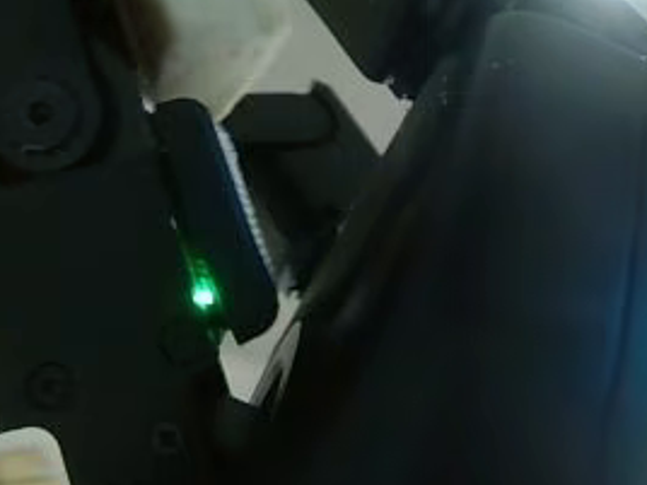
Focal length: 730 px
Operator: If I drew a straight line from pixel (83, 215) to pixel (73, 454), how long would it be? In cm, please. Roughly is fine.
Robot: approx 2 cm
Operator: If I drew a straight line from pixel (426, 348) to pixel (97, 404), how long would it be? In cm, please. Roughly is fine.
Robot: approx 3 cm
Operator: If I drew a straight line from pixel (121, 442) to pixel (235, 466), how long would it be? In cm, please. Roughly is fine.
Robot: approx 1 cm
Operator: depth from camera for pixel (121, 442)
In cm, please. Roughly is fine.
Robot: The depth is 7 cm.
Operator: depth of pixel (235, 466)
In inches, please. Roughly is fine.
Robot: The camera is 3 in from pixel (235, 466).
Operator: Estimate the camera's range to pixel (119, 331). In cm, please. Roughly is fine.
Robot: Around 7 cm.
